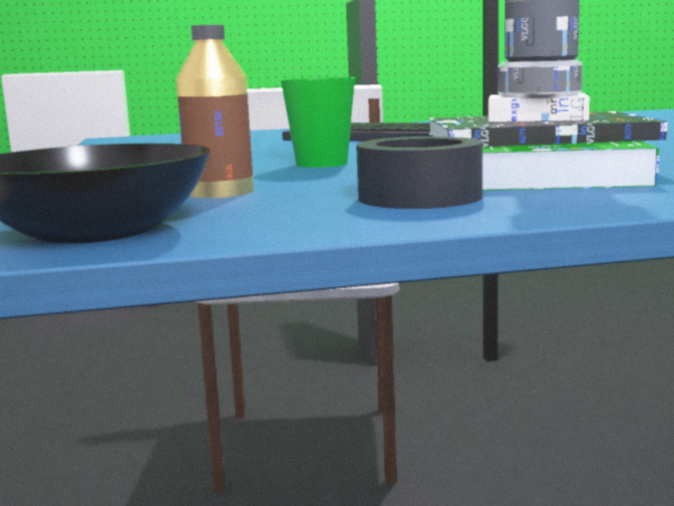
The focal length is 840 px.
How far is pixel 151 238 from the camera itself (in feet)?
1.997

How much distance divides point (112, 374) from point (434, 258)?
217.5 cm

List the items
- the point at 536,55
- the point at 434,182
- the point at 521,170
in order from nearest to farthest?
the point at 434,182 → the point at 521,170 → the point at 536,55

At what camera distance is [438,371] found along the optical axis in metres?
2.476

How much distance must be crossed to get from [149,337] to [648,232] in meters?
2.488

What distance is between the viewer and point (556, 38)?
0.803 metres

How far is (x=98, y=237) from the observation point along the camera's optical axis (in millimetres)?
594

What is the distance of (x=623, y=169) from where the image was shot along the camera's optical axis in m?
0.742

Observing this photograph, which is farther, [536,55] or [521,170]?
[536,55]

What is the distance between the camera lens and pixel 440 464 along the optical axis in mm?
1922

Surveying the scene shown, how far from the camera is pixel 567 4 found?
0.799 m

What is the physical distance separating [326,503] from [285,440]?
0.329 metres

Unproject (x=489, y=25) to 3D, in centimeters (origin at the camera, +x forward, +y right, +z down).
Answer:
(230.8, 42.5, -63.2)

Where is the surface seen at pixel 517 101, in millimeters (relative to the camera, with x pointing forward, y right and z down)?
(830, 180, -151)

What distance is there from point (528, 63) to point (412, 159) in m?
0.221

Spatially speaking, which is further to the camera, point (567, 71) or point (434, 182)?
point (567, 71)

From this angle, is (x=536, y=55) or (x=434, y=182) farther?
(x=536, y=55)

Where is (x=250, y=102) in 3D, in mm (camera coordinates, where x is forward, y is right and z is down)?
(2045, -210, -364)

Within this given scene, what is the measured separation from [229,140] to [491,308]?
184.3 centimetres

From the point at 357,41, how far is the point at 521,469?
4.083 feet

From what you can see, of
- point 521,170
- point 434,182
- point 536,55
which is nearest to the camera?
point 434,182

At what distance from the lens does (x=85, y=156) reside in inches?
27.85

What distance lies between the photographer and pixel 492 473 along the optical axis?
6.128 ft
